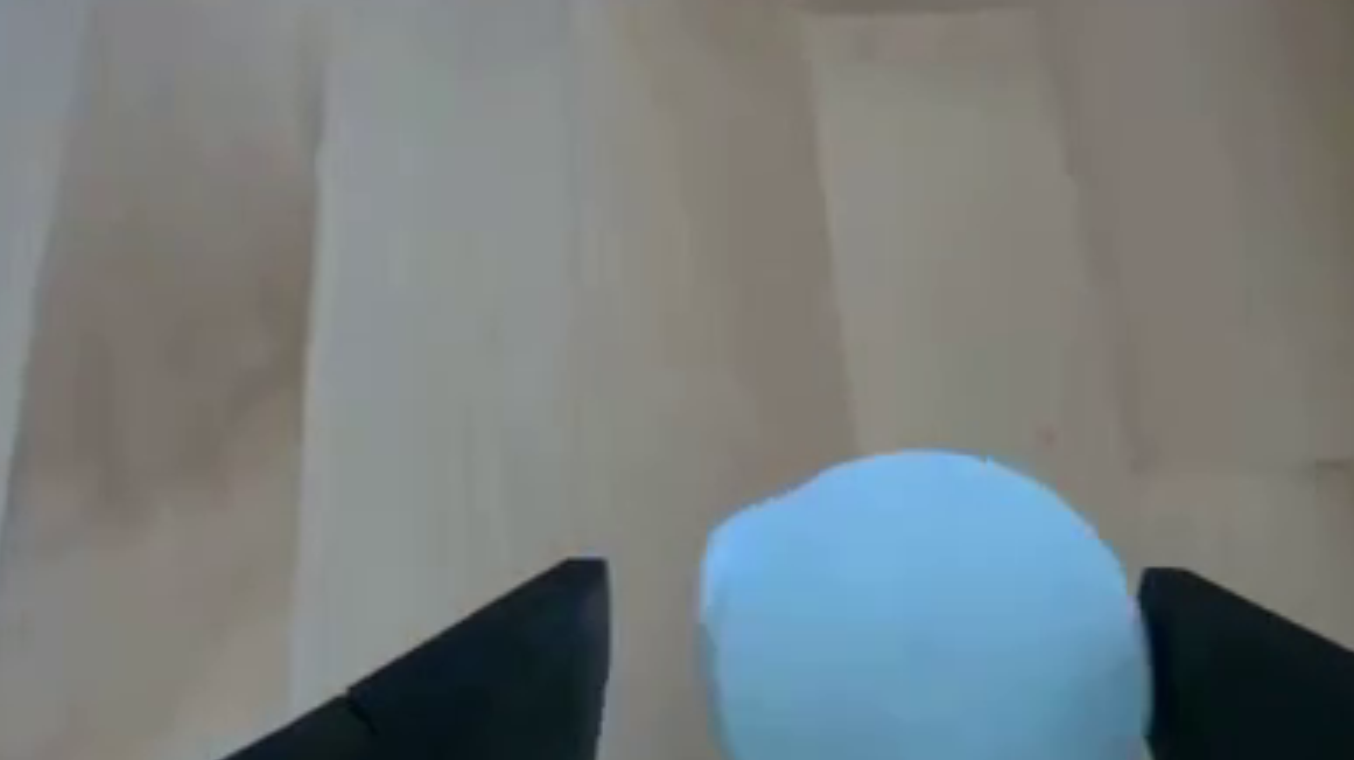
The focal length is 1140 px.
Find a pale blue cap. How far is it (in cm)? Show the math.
Position in the image: (921, 684)
Edges: (719, 742), (1147, 653)
Apparent span = sqrt((1147 - 719)^2 + (742 - 653)^2) = 437 px
True span ≈ 3.9 cm
Depth = focal length * true span / apparent span = 1140 * 3.9 / 437 = 10.2 cm
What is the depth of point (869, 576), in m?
0.104
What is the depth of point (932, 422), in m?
0.196
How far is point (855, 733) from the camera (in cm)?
9.9
